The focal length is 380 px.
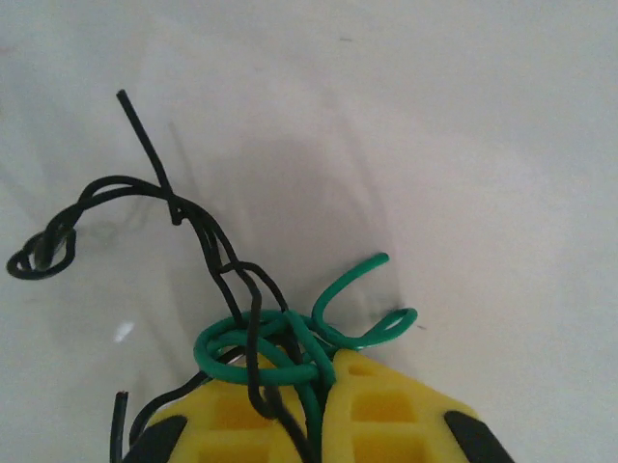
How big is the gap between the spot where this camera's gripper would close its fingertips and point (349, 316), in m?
0.018

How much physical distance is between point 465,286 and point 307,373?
5.5 centimetres

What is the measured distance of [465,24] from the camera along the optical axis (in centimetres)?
9.7

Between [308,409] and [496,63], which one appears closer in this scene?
[308,409]

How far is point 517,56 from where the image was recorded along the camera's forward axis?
0.328 feet

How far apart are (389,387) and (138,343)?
2.56 inches

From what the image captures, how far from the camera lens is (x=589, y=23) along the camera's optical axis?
10.1cm

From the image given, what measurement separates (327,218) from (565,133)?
2.78 inches

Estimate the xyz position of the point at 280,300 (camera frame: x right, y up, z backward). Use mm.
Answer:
(-7, -18, -98)

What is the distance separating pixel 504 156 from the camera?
103 millimetres

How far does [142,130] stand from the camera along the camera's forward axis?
0.091 metres

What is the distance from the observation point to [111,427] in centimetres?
9.7

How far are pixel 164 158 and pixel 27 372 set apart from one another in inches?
2.56

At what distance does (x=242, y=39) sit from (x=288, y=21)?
0.012 meters

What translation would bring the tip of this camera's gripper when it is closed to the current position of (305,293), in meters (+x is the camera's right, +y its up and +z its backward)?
(-0.003, 0.018, -0.008)

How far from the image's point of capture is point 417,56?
0.318 feet

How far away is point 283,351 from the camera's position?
3.65 inches

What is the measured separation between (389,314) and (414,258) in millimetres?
17

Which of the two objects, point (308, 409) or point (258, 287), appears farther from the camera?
point (258, 287)

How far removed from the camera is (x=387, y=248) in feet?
0.336

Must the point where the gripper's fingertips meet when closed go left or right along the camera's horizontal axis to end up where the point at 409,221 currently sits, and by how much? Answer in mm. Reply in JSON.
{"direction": "right", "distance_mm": 25}

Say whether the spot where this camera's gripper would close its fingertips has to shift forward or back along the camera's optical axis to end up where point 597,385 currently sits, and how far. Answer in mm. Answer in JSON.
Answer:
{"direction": "forward", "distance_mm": 22}

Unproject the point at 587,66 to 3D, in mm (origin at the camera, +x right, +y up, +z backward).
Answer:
(76, 45, -103)

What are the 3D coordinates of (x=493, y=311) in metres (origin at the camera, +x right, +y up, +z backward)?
(0.053, -0.023, -0.109)

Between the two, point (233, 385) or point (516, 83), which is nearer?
point (233, 385)
